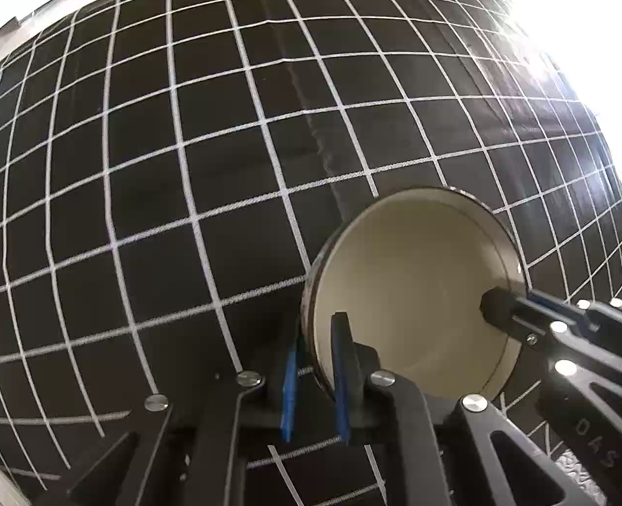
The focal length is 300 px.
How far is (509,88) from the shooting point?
0.180 m

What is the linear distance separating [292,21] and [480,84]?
14.5cm

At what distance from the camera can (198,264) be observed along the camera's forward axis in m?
0.131

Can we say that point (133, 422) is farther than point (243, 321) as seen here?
No

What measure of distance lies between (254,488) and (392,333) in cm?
10.8

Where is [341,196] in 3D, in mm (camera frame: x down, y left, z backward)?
(-28, -15, -145)

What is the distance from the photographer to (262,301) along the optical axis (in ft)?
0.435

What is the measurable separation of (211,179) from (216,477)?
12.5 cm

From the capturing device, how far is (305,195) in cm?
14.2

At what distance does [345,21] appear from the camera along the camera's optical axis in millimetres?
162

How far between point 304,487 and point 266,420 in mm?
96

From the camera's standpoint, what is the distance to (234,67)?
0.146 metres

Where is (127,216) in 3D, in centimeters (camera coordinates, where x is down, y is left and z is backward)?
(-1.7, 9.1, -12.8)

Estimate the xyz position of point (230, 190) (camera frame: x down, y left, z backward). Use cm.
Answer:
(-3.0, 3.8, -13.7)

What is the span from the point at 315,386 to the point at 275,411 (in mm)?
64

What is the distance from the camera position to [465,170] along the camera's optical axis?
15.9 cm

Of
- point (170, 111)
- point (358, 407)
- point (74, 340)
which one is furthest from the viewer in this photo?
point (170, 111)

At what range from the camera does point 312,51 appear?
0.506ft

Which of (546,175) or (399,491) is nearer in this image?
(399,491)

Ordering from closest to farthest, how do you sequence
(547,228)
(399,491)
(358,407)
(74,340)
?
(399,491) → (358,407) → (74,340) → (547,228)

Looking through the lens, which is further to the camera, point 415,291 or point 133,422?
point 415,291

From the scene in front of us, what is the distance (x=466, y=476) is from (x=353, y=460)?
0.329 feet

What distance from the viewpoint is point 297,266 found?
0.137 m
